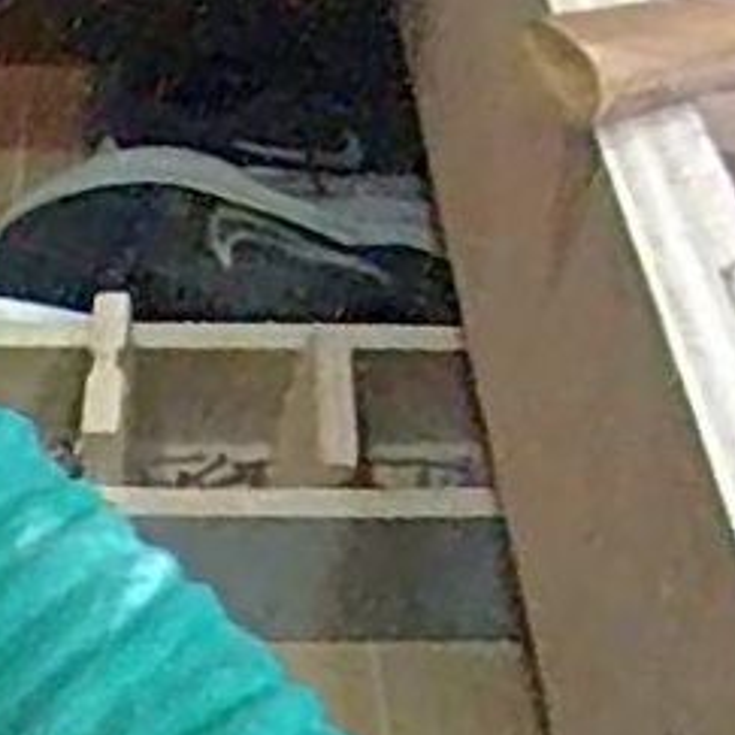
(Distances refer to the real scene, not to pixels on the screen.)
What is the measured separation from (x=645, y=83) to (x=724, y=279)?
81 millimetres

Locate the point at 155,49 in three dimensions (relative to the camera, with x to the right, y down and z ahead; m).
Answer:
(-0.133, -0.199, 1.093)

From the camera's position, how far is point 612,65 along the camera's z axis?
20.33 inches

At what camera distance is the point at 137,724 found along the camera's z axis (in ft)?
0.963

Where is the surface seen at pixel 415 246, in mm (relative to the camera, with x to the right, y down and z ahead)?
(27, -69, 1004)

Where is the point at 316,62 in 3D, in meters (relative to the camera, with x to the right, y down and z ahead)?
(-0.030, -0.180, 1.028)

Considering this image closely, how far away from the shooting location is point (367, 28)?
97.6 cm

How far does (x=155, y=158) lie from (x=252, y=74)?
0.103 meters

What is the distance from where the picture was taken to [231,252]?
100.8cm

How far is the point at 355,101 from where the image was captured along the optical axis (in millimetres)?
1050

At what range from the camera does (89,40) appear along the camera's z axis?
1.116 meters

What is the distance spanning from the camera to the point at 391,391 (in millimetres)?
957

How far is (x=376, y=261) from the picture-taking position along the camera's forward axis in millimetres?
1001

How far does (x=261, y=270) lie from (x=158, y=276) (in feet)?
0.215

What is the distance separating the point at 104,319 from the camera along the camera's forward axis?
35.48 inches
